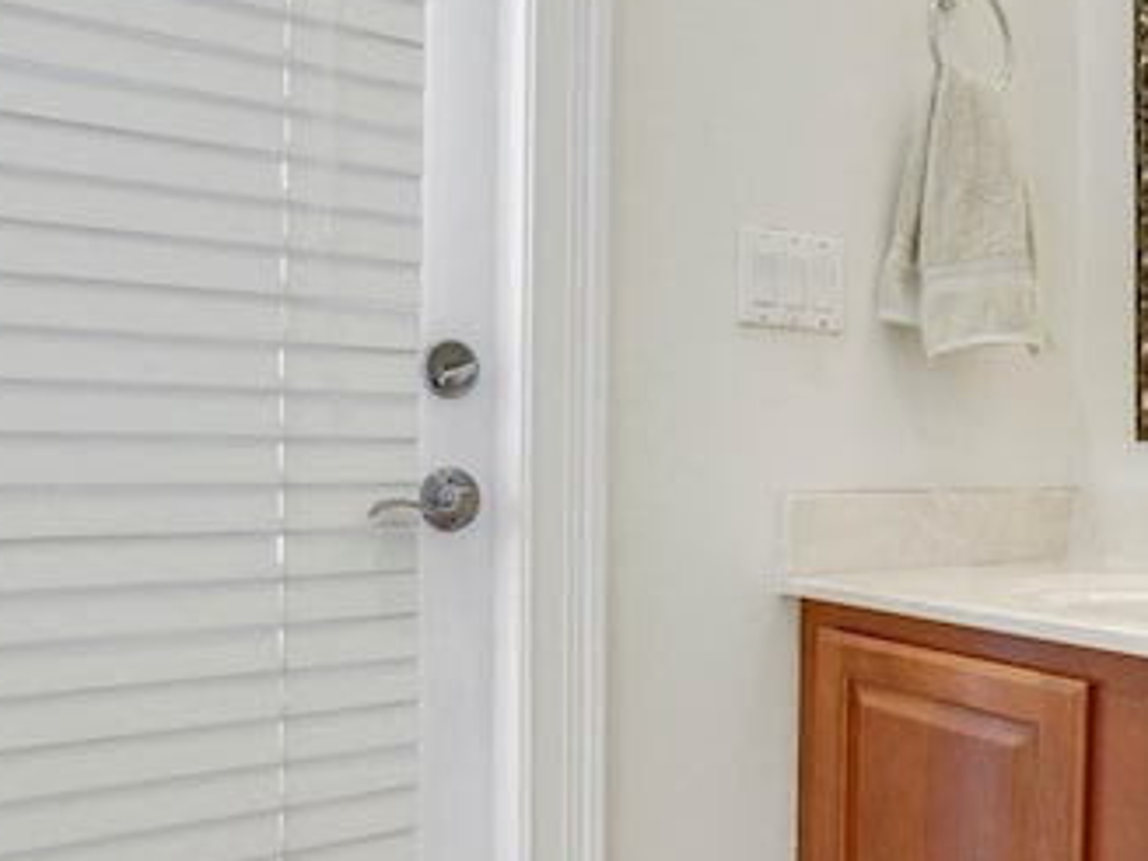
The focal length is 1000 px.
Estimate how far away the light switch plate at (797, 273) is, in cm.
128.2
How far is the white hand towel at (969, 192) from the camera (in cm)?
133.2
